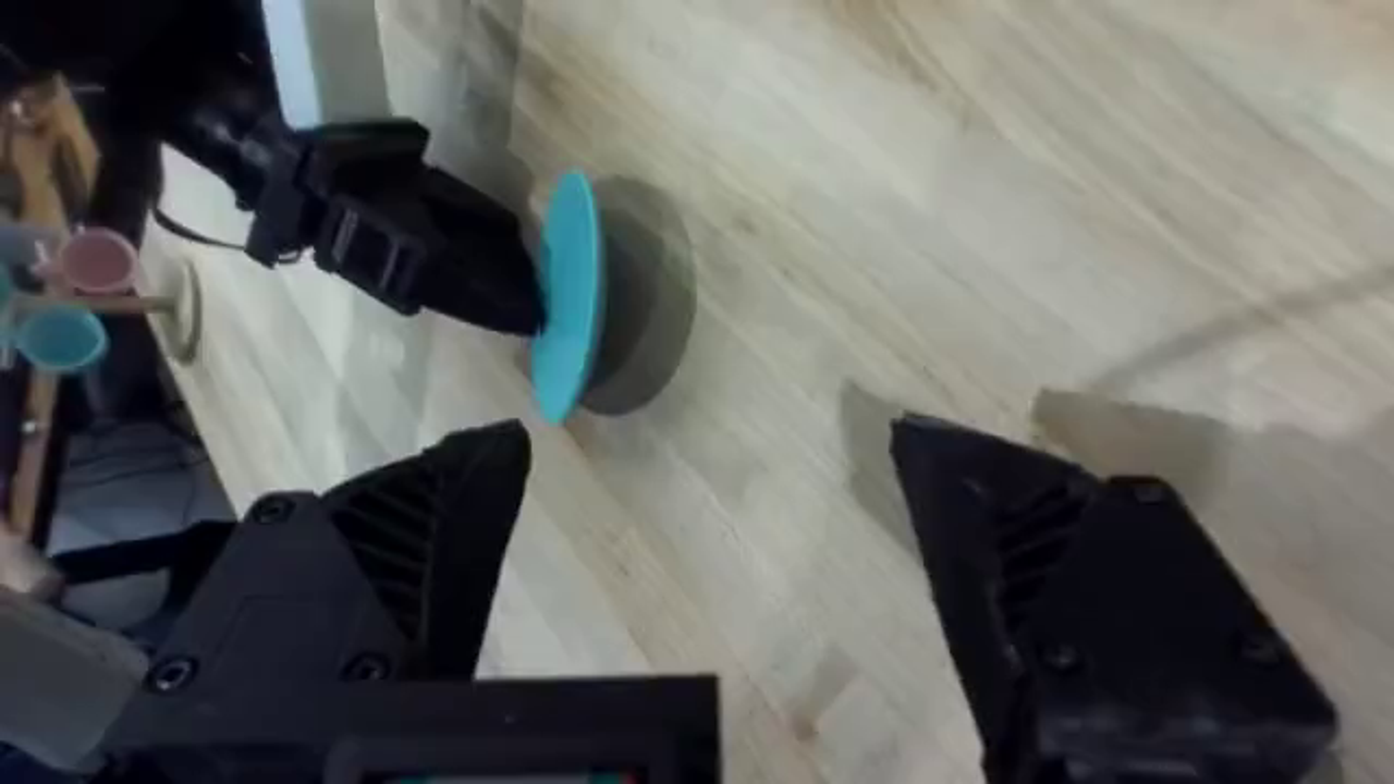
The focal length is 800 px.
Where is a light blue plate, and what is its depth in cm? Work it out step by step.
Location: (573, 247)
Opposite edges: (559, 424), (583, 172)
Size in the image = √((583 − 559)² + (424 − 172)²) = 253 px
Physical size ≈ 10.8 cm
Distance from the camera = focal length × physical size / size in the image = 800 × 10.8 / 253 = 34.2 cm
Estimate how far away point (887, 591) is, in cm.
29.4
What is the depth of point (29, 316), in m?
0.658
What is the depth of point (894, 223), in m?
0.286
